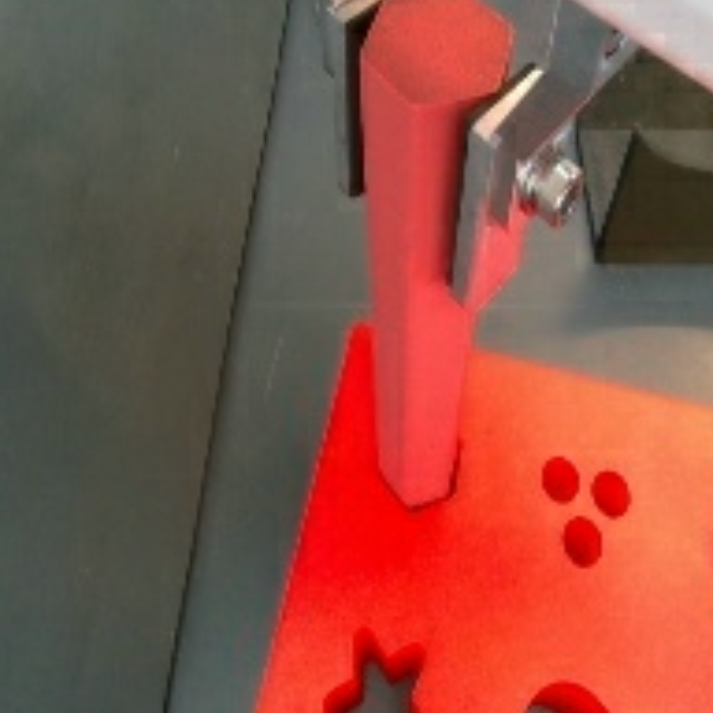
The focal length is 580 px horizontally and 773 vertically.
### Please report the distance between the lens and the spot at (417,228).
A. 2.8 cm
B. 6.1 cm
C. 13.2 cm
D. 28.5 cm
C

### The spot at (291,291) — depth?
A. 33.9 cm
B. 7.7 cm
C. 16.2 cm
A

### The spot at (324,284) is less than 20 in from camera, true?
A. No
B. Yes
B

